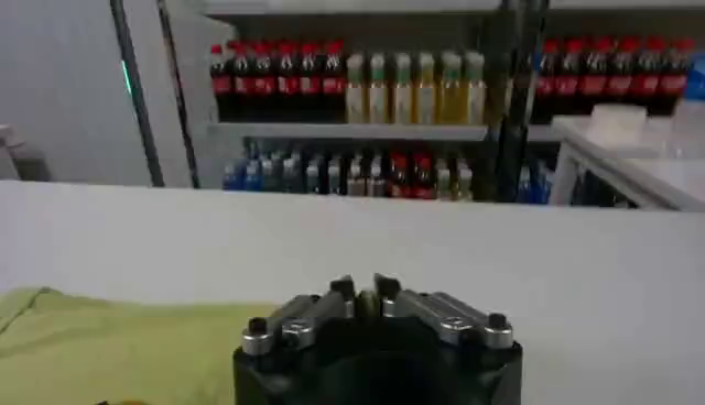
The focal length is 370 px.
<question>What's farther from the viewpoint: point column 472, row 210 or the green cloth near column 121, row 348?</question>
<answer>point column 472, row 210</answer>
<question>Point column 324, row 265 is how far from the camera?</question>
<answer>about 32.3 centimetres</answer>
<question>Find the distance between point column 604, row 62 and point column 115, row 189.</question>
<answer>about 122.2 centimetres</answer>
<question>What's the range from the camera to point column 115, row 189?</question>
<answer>about 49.7 centimetres</answer>
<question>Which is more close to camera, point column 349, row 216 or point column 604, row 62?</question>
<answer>point column 349, row 216</answer>
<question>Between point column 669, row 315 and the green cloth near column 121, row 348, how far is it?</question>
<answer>about 37.7 centimetres</answer>
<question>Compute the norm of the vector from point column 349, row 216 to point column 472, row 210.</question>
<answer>about 14.2 centimetres</answer>
